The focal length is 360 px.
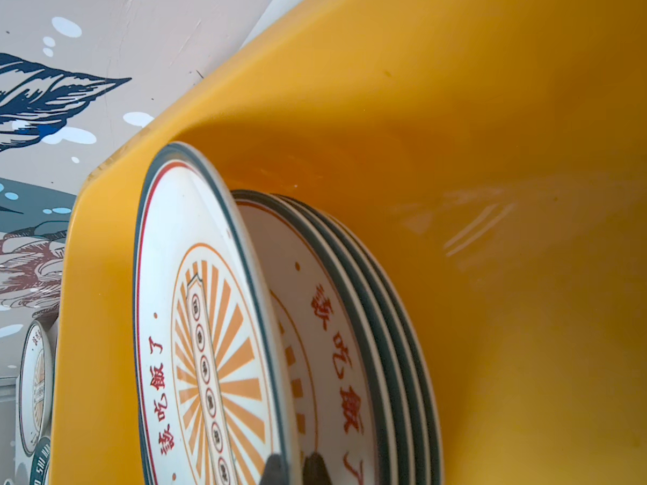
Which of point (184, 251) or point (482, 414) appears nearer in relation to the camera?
point (482, 414)

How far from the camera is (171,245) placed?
17.1cm

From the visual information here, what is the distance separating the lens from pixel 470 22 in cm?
8.5

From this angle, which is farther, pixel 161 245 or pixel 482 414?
pixel 161 245

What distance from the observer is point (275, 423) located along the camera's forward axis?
0.072 meters

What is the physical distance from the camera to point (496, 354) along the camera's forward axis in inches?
4.62

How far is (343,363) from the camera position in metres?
0.097

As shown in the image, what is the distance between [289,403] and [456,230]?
8.5 cm

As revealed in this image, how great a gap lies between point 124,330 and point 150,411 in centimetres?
6.1

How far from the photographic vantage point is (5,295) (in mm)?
441

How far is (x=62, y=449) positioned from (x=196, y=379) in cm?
12.3

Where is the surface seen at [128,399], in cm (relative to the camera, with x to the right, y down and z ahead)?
(-13.4, 10.1, 23.2)

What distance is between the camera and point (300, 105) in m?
0.118

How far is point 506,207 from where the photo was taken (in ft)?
0.393

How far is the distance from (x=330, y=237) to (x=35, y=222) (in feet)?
1.248

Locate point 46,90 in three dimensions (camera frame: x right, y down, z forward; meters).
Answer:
(-0.197, -0.101, 0.248)

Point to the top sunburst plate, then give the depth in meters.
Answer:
(194, 339), 0.164 meters
